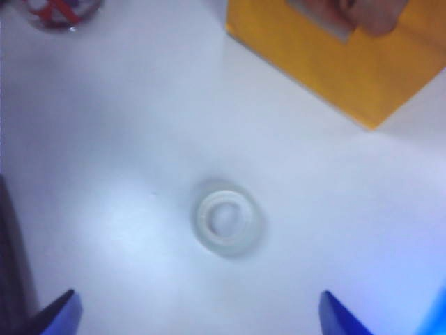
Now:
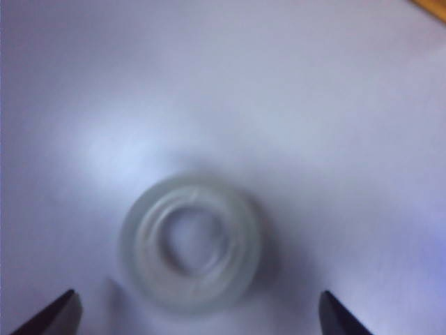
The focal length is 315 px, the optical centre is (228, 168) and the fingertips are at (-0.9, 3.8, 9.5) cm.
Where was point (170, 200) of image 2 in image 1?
[214, 198]
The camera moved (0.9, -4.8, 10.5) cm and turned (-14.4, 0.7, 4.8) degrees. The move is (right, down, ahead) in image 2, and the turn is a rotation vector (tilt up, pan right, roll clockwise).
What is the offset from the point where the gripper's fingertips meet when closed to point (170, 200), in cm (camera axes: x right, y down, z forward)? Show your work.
In image 1: (214, 198)
Lens distortion: small
With the camera's turn undone = (214, 198) rotated by (14.4, -0.7, -4.8) degrees = (209, 120)
Shift in y = 120 - 200 = -80 px
Pixels from centre = 120 - 168 = -48 px
Depth = (focal length * move down - pixels from centre * move ahead) / shift = (315 * (-4.8) - (-48) * 10.5) / (-80) = (-1512 - (-504)) / (-80) = -1008 / (-80) = 12.6 cm
Right of the camera = (x - centre x) * depth / focal length = (170 - 228) * 12.6 / 315 = -2.3 cm
Down from the camera = (y - centre y) * depth / focal length = (200 - 168) * 12.6 / 315 = 1.3 cm
Offset = (right, down, depth) - fingertips = (-2.3, 1.3, 12.6) - (-0.9, 3.8, 9.5) = (-1.4, -2.5, 3.1) cm
Would the fingertips close on that exact spot? no
